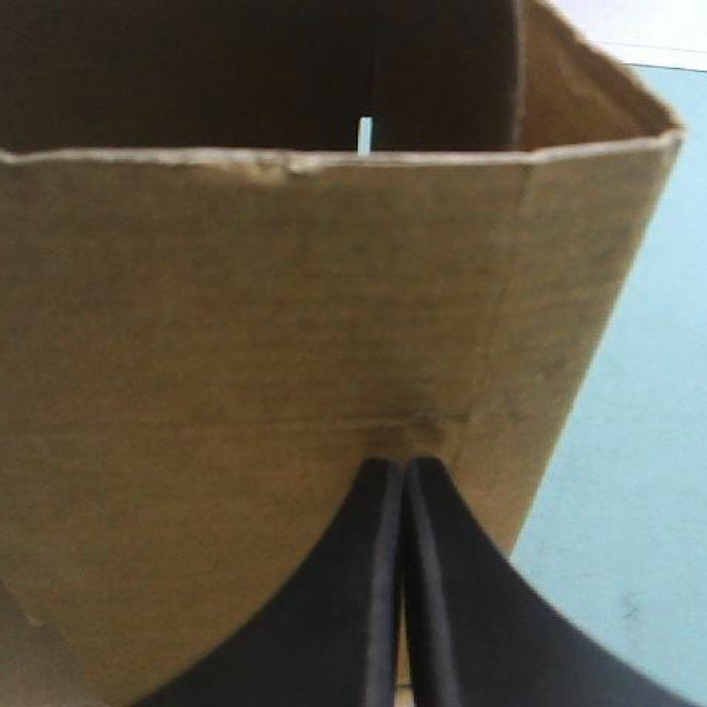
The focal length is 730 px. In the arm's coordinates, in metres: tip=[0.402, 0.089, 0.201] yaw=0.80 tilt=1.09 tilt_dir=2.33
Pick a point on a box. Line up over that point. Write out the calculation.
Box: at (192, 308)
Going straight down, the gripper lands at: (397, 510)
Error right in the picture: about -0.030 m
Error up in the picture: about 0.003 m
Picture right, in the arm's axes = (cos(yaw), sin(yaw)) = (cos(0.80), sin(0.80)) = (0.697, 0.717)
Picture up, in the arm's axes = (-sin(yaw), cos(yaw)) = (-0.717, 0.697)
Move = error right * picture right + error up * picture up = -0.030 * (0.697, 0.717) + 0.003 * (-0.717, 0.697) = (-0.023, -0.019) m
Goal = tip + move = (0.402, 0.089) + (-0.023, -0.019) = (0.379, 0.070) m
Distance to move = sqrt((-0.023)^2 + (-0.019)^2) = 0.030 m
Lined up before the move (within 0.02 m)? 0.030 >= 0.02, so no
